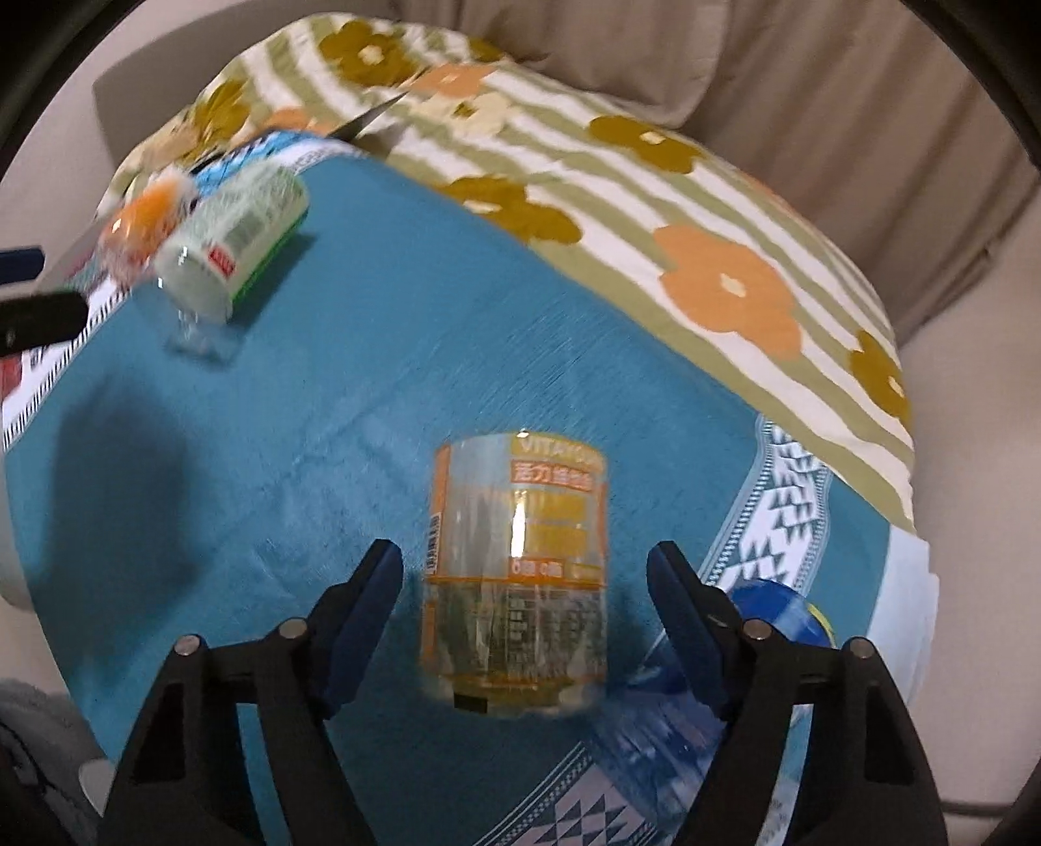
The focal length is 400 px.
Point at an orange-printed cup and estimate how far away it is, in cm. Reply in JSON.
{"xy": [514, 583], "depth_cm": 9.8}
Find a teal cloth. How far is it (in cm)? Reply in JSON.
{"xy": [182, 494], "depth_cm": 13.9}
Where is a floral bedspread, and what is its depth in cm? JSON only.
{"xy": [623, 204], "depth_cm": 57.2}
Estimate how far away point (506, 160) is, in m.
0.597
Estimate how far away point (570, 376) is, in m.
0.196
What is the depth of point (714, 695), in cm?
6.2
